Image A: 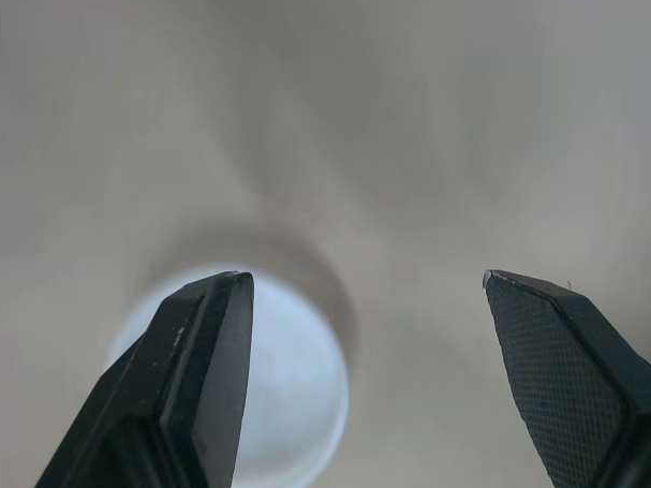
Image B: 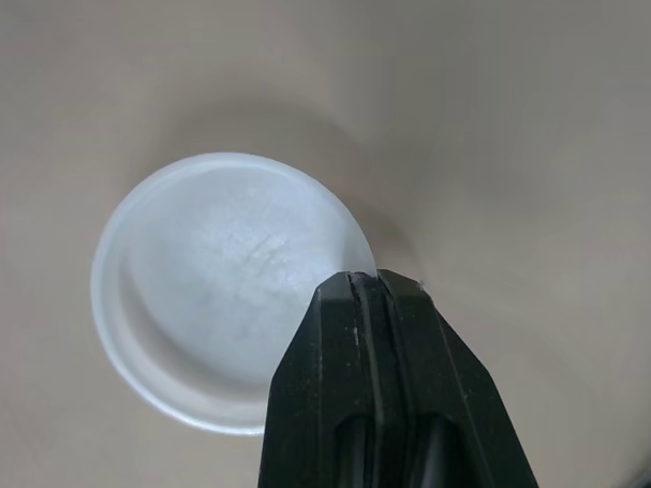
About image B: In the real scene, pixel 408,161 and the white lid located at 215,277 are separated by 2.2 in, point to point.
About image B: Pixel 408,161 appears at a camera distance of 4.1 in.
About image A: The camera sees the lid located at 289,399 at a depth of 4.7 in.
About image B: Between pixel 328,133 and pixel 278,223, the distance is 1.0 in.
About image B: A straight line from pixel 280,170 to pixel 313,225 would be 0.6 in long.
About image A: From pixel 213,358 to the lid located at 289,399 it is 2.4 in.
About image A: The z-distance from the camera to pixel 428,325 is 4.7 in.
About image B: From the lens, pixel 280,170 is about 3.8 in away.
